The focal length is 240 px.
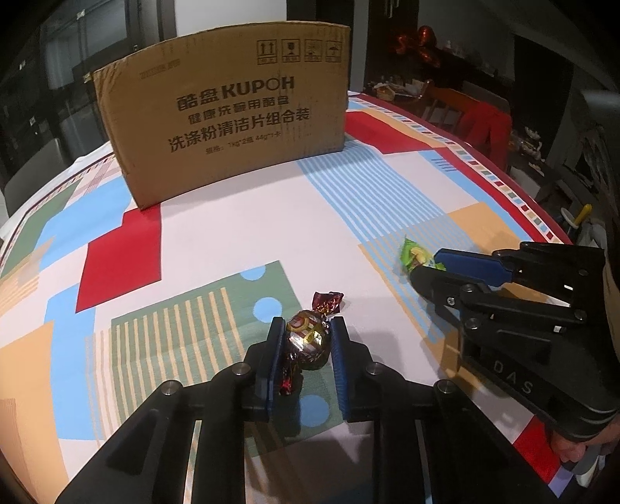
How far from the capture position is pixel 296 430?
9.5cm

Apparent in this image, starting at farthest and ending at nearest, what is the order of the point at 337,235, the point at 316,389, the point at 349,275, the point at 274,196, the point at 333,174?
1. the point at 333,174
2. the point at 274,196
3. the point at 337,235
4. the point at 349,275
5. the point at 316,389

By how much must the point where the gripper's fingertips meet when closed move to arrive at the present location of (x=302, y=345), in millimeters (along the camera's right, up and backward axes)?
(-2, -1, 29)

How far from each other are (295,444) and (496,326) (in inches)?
4.08

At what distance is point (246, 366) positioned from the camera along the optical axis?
0.246 ft

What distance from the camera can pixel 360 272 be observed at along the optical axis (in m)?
0.153

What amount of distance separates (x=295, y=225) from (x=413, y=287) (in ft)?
0.317

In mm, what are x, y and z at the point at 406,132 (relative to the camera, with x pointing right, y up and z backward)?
(163, 215, -324)

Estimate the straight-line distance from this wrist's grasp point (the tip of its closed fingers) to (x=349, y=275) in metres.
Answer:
0.044

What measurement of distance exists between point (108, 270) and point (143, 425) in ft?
0.548

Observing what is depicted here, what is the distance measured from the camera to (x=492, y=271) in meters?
0.110

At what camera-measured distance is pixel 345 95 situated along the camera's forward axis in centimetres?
19.7

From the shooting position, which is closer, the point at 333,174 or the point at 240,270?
the point at 240,270

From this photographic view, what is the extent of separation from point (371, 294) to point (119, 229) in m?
0.234

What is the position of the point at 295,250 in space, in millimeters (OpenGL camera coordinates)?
(-8, 9, -164)

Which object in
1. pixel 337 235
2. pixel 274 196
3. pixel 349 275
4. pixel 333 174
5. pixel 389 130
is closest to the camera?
pixel 349 275

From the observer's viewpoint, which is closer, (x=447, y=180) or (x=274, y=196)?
(x=274, y=196)

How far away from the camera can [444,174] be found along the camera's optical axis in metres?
0.242

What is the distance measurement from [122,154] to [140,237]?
0.253 feet

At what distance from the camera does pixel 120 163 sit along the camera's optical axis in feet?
0.480

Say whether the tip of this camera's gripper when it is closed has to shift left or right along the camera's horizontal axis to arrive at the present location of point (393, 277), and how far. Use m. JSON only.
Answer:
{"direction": "right", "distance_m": 0.058}

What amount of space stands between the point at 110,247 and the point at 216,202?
115 mm

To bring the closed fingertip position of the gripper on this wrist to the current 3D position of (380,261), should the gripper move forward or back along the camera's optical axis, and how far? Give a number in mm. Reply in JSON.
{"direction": "forward", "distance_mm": 28}

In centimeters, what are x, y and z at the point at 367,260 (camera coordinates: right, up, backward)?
(4.1, 0.2, -15.9)

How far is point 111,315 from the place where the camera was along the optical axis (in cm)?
12.7

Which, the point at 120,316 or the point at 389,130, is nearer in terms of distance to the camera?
the point at 120,316

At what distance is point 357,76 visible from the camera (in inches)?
76.47
